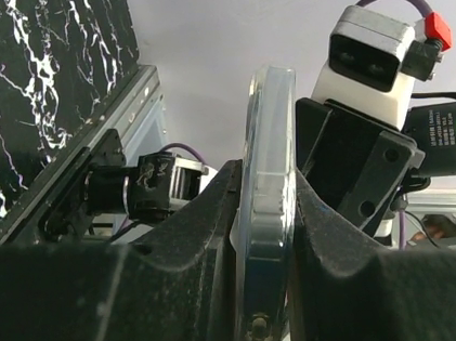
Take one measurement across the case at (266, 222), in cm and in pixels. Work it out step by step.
Physical span ~ 1.2 cm
Edge pixels: (236, 220), (293, 224)
Apparent span = sqrt((293 - 236)**2 + (224 - 220)**2) = 57 px
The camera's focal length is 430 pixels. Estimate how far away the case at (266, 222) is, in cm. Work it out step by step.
Distance from the camera = focal length * physical span / apparent span = 430 * 1.2 / 57 = 9.1 cm
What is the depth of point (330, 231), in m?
0.086
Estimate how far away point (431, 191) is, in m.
0.855
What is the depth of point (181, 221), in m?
0.092
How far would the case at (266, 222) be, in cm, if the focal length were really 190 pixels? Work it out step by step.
Distance from the camera = focal length * physical span / apparent span = 190 * 1.2 / 57 = 4.0 cm
